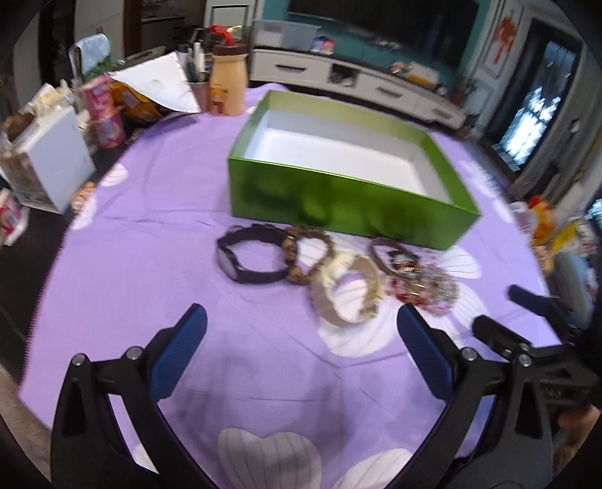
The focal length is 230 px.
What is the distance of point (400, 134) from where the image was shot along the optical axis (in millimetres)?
340

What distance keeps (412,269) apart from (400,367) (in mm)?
108

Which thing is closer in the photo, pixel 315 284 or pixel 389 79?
pixel 315 284

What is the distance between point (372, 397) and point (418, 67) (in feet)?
8.11

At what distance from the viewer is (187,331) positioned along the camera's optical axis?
85 mm

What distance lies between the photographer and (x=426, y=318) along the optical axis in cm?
20.3

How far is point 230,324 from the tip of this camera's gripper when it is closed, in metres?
0.08

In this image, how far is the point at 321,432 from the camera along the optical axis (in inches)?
5.10

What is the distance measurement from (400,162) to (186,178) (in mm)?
348

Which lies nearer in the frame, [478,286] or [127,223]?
[127,223]

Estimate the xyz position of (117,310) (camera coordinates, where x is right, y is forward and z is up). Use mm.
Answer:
(-163, 151, -63)

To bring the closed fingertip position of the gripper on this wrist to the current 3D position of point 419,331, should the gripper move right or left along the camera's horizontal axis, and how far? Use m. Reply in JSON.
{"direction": "right", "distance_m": 0.051}

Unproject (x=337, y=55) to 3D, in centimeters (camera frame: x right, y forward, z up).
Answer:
(31.3, 148.6, 154.9)

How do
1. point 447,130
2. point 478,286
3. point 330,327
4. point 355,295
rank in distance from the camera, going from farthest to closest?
point 447,130
point 478,286
point 355,295
point 330,327

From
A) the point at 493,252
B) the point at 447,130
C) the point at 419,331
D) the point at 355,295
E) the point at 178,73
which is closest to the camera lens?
the point at 419,331

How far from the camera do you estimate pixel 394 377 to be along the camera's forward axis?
16.3 cm

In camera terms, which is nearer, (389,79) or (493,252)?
(493,252)

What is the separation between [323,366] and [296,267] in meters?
0.09

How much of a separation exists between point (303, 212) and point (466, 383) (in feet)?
0.65

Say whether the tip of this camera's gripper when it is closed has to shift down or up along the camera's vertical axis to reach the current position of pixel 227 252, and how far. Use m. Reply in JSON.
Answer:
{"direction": "up", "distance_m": 0.024}

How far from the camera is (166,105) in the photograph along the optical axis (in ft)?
0.90

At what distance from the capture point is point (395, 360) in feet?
0.57

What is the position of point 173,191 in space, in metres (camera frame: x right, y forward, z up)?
(-0.151, 0.241, 0.057)

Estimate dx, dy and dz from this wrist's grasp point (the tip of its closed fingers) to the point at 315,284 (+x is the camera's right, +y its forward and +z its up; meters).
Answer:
(0.012, 0.053, -0.002)

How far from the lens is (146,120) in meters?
0.32

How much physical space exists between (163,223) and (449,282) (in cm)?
32.4

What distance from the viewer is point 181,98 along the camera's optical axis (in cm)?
31.0
